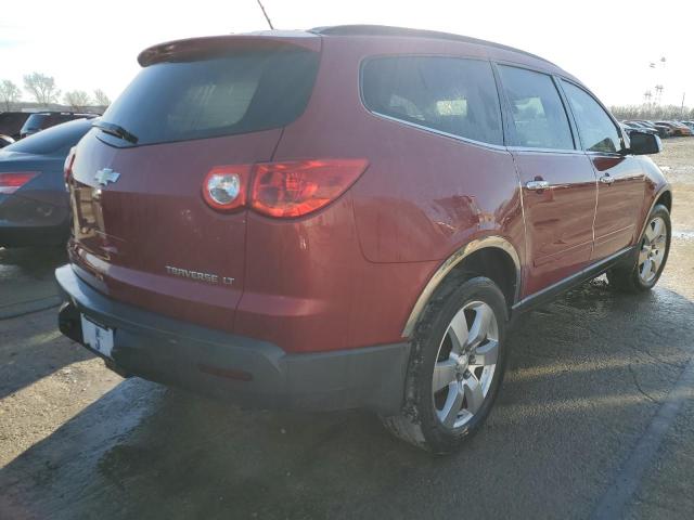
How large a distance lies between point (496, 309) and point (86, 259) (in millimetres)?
1871

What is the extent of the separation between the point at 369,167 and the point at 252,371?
0.80 metres

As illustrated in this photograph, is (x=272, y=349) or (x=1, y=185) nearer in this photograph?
(x=272, y=349)

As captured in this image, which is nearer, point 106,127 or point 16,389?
point 106,127

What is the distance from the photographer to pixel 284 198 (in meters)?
1.73

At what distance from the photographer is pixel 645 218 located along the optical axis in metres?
4.36

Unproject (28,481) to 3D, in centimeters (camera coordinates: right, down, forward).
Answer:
(-132, 92, 221)

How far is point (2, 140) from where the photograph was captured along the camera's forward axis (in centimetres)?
1034

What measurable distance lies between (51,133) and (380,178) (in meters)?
4.73

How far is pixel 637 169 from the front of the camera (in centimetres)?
407

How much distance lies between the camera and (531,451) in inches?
96.1

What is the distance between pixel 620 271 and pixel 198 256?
388 centimetres

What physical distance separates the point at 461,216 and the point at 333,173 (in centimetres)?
65

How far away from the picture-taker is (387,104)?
204cm

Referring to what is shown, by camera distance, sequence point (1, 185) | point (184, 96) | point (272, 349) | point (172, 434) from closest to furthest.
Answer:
point (272, 349)
point (184, 96)
point (172, 434)
point (1, 185)

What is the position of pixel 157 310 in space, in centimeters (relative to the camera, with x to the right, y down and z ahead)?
(-70, 19, 198)

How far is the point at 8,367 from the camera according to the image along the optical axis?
10.5ft

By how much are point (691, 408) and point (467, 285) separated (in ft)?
5.14

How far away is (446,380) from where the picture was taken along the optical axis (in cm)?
230

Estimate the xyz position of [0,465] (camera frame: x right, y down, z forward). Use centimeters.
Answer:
(-150, 89, 231)

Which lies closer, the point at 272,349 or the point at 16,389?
the point at 272,349

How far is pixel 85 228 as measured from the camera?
7.74 feet

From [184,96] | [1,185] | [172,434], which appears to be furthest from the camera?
[1,185]
